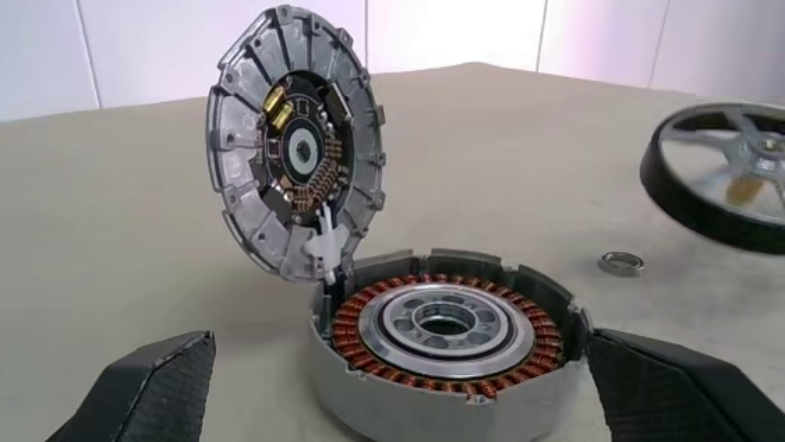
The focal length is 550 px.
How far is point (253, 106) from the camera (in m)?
0.15
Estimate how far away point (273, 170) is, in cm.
16.7
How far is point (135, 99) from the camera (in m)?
0.61
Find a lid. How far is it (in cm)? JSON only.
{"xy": [293, 116], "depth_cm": 17.0}
